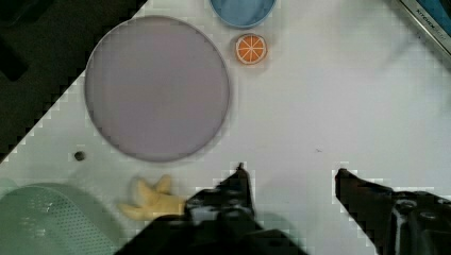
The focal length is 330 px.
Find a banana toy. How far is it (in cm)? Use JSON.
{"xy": [149, 199], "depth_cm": 47.6}
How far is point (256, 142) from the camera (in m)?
0.49
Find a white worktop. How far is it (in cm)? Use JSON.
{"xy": [340, 101], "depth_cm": 50.4}
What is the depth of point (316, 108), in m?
0.50
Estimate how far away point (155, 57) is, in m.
0.48
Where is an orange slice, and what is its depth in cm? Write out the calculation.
Location: (250, 49)
Edges: (235, 49), (266, 49)
Size in the image = 266 - 235 = 31 px
Real size ≈ 4.6 cm
Depth = focal length · real size / size in the image = 330 · 4.6 / 31 = 49.0 cm
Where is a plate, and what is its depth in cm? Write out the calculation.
Location: (156, 87)
Edges: (85, 88), (229, 88)
Size in the image = 229 - 85 = 144 px
Real size ≈ 21.0 cm
Depth = focal length · real size / size in the image = 330 · 21.0 / 144 = 48.1 cm
